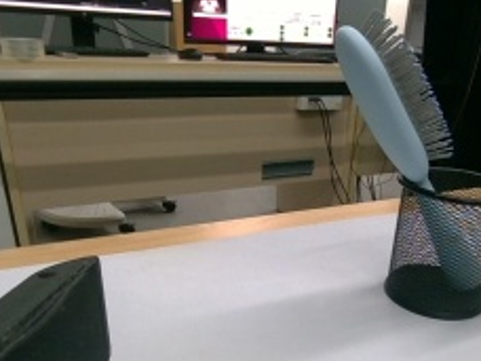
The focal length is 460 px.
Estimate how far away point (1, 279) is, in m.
0.377
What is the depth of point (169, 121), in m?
1.425
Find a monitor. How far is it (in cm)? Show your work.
Pixel: (254, 20)
Edges: (184, 22), (336, 22)
Size in the image = 336 - 184 = 152 px
Actual size: about 61.1 cm
Distance = focal length * actual size / size in the image = 460 * 61.1 / 152 = 184.9 cm
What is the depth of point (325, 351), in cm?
30.8
